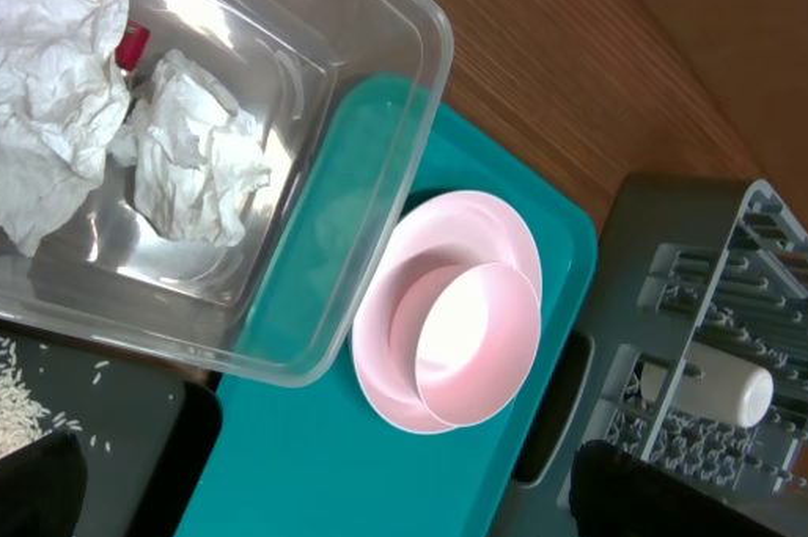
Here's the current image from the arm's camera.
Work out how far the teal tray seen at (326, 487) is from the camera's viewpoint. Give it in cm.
37.7 cm

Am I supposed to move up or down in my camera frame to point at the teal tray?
Down

